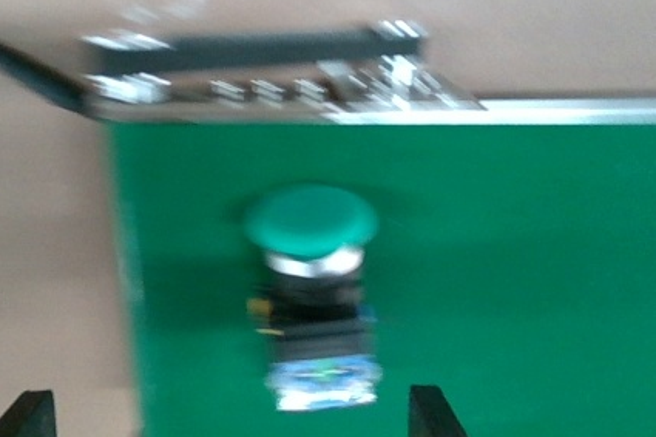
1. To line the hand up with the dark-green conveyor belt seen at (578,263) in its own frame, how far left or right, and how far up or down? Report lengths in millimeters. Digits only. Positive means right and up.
127, 23
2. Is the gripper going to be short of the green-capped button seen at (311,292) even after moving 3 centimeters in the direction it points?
yes
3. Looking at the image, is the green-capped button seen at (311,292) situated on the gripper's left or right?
right
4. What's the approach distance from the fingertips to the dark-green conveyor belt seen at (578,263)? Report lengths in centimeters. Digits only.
6.6
